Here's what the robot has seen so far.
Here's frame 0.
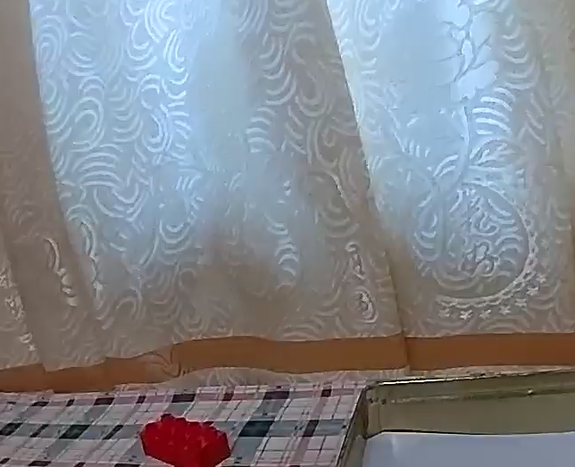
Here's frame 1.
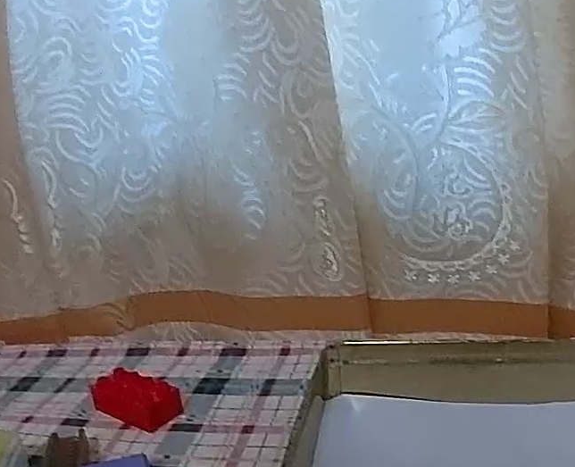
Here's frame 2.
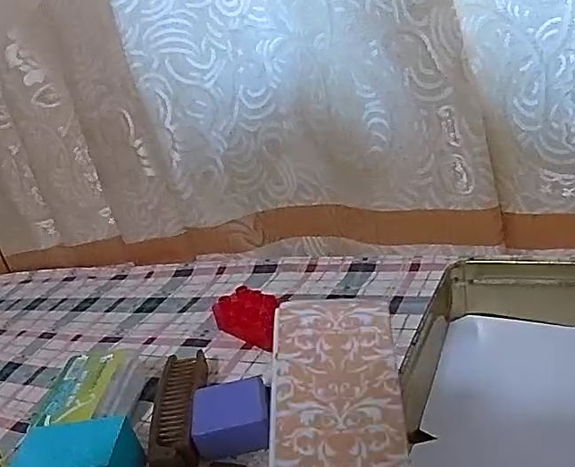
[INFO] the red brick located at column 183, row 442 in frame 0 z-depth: 35.1 cm
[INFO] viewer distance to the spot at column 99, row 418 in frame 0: 44.9 cm
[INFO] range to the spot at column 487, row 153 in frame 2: 38.2 cm
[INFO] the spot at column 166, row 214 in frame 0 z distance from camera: 48.8 cm
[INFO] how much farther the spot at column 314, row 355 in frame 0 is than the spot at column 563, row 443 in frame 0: 17.3 cm
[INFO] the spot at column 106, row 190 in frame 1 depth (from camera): 45.8 cm
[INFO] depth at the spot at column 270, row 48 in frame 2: 44.6 cm
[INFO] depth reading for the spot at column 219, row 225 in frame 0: 48.3 cm
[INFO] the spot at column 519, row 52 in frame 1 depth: 35.0 cm
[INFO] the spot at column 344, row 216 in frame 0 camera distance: 41.8 cm
